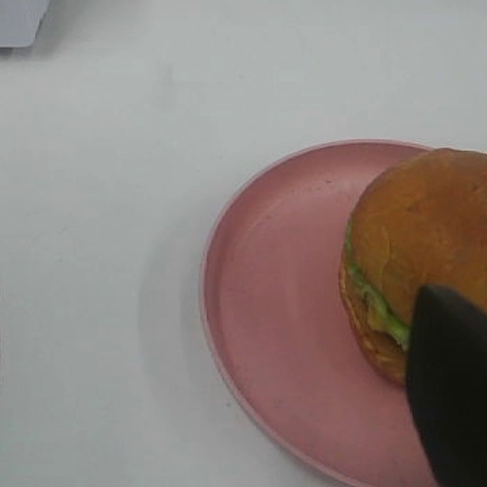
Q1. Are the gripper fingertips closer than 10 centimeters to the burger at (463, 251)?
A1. no

